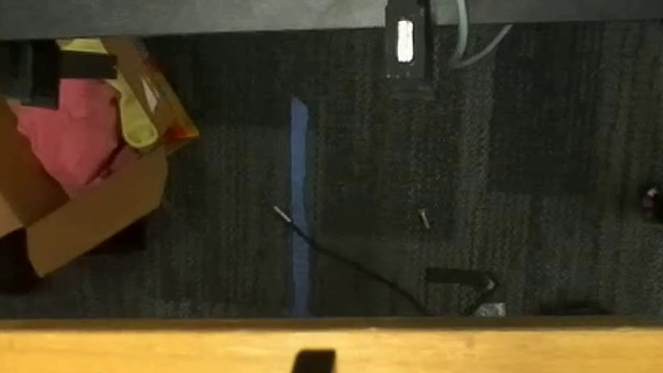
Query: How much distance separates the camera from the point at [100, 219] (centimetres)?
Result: 124.3 centimetres
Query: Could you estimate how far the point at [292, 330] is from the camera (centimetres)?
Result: 39.5 centimetres
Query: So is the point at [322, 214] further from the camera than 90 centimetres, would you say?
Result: Yes
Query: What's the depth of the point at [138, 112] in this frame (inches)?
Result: 49.3 inches
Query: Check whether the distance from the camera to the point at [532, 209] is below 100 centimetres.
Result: No
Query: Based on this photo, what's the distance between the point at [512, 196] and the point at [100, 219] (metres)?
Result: 0.603 metres
